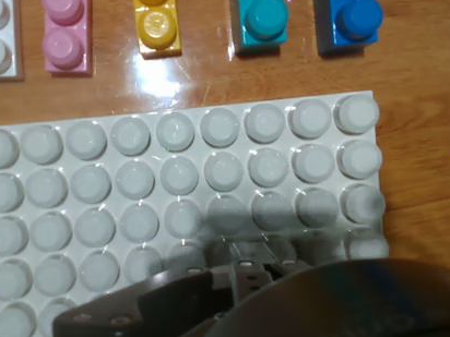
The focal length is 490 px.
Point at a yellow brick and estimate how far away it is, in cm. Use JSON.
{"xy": [147, 0], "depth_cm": 34.8}
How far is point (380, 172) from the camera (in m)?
0.379
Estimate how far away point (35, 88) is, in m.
0.380
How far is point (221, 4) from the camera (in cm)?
37.8
